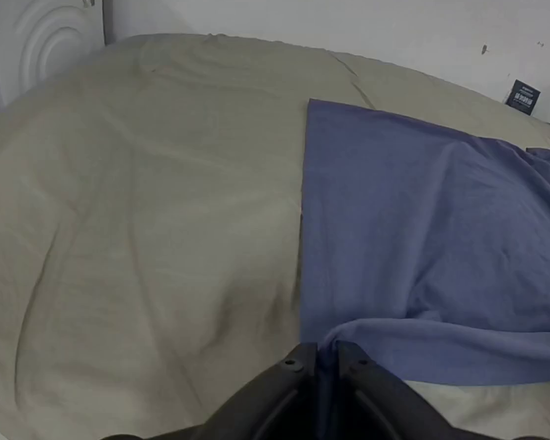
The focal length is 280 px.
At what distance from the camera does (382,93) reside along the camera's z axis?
0.556 metres

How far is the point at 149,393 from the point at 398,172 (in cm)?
34.2

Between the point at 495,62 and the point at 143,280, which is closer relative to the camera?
the point at 143,280

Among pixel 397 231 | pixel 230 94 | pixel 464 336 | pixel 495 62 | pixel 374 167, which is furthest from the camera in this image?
pixel 495 62

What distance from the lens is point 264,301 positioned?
207 mm

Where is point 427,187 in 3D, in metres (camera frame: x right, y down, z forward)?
(0.182, -0.041, 0.302)

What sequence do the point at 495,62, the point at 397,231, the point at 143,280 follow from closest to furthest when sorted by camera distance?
the point at 143,280 → the point at 397,231 → the point at 495,62

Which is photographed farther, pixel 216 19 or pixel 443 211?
pixel 216 19

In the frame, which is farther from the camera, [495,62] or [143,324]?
[495,62]

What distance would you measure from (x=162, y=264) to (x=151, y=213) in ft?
0.205

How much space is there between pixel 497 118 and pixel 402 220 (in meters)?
0.706

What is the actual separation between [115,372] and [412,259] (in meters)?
0.255

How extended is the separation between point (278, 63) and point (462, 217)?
0.564m

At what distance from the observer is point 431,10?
756 millimetres

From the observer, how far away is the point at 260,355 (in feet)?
0.584

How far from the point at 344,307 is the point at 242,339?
0.265 feet

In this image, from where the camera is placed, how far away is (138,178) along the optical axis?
11.54 inches

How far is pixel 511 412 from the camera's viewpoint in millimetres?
138

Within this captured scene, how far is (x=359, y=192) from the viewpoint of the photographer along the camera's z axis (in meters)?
0.296

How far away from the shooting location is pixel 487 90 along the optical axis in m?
0.905

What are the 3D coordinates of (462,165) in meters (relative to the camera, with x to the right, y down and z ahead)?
(0.274, -0.084, 0.346)

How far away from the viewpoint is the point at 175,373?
166 mm

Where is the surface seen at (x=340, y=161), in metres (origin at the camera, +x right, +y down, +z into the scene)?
(0.079, -0.072, 0.331)
